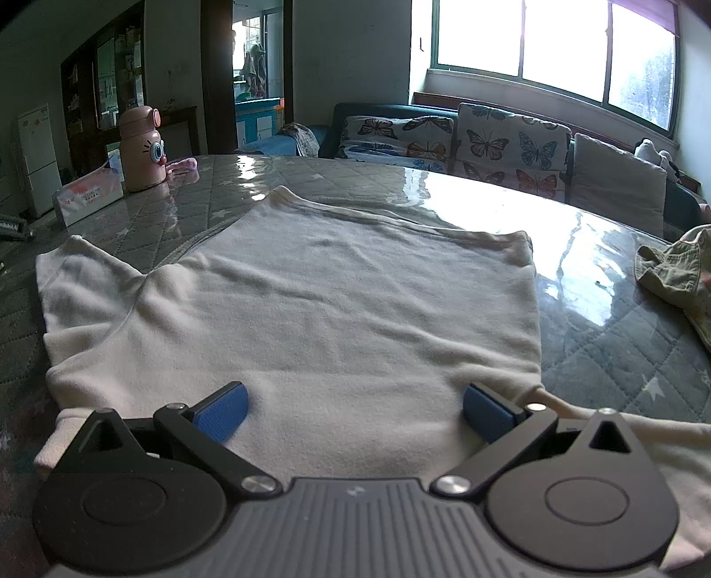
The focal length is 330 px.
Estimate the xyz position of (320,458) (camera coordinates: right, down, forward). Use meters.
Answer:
(-0.015, 0.072, 0.127)

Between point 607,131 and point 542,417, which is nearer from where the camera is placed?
point 542,417

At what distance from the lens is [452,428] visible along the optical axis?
138mm

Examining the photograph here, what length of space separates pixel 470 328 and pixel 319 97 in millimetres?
2123

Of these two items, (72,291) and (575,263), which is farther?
(575,263)

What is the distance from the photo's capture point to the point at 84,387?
0.12 meters

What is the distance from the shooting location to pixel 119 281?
0.23 m

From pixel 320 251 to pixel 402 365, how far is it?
0.14 metres

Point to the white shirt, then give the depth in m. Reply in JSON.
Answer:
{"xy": [320, 302], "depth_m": 0.222}

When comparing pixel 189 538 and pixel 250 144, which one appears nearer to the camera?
pixel 189 538

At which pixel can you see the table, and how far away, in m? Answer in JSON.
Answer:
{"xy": [600, 337], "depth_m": 0.193}

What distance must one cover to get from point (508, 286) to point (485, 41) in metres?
2.68

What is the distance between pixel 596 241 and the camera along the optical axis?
1.102ft

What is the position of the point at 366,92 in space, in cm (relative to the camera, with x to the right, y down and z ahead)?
(6.8, -120.3, 176.7)

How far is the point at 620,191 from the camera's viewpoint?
1.24m

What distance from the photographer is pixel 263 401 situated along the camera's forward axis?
0.492 feet

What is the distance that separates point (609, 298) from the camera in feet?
0.77

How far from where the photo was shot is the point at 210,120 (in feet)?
7.43

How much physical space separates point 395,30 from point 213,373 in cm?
209.6

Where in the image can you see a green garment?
(680, 276)
